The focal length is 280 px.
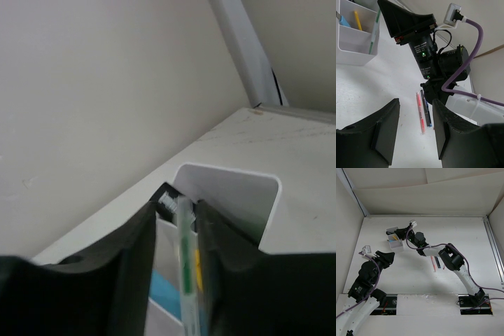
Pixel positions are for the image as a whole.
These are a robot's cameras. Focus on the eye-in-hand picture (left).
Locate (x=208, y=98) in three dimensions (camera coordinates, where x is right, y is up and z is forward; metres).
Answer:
(0.082, 0.142, 0.561)

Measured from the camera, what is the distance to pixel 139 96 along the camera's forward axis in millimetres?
508

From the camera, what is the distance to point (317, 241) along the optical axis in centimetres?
26.7

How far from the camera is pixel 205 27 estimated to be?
522mm

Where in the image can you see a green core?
[187,259]

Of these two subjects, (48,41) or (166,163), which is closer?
(48,41)

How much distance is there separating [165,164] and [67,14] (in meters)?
0.292

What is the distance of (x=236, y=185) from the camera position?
20.3 cm

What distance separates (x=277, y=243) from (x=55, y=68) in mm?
421

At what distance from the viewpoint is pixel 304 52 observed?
0.460 m

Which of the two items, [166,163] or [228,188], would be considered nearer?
[228,188]

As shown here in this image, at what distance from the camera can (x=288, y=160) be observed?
0.384 metres

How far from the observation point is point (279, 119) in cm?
47.6

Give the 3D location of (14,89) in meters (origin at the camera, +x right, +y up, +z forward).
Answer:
(-0.232, 0.119, 0.431)

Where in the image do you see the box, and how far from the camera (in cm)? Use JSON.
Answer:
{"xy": [231, 175], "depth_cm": 20.1}

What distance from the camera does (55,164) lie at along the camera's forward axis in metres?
0.481

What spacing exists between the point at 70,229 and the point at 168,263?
1.089 feet

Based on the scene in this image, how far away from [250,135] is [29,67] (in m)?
0.371

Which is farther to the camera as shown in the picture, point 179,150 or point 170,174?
point 179,150
